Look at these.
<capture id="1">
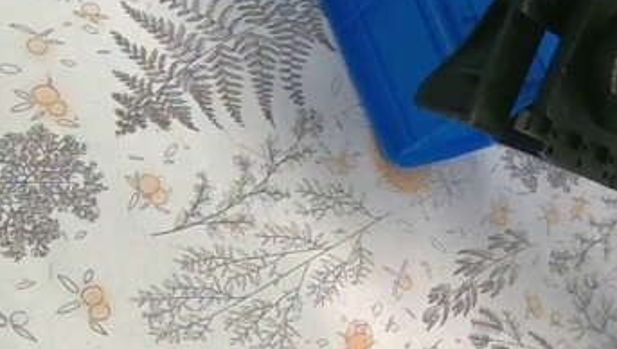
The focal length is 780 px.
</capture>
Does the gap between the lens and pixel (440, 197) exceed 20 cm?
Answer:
Yes
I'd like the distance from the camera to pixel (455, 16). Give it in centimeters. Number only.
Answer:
41.0
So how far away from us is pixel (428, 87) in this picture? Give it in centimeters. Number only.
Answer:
38.9
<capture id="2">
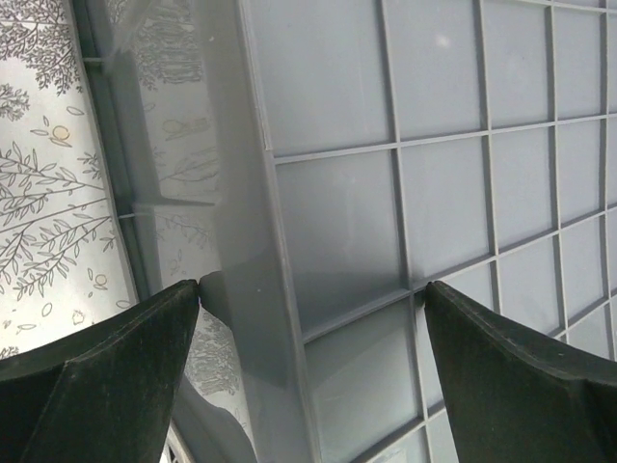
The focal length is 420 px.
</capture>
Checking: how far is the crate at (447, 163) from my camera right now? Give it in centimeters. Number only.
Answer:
14.3
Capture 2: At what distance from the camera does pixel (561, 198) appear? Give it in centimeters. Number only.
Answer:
18.5
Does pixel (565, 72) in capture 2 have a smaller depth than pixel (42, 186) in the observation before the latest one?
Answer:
Yes
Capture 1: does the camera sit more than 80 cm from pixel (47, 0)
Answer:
No
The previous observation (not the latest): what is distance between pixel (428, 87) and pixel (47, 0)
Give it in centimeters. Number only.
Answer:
18.6
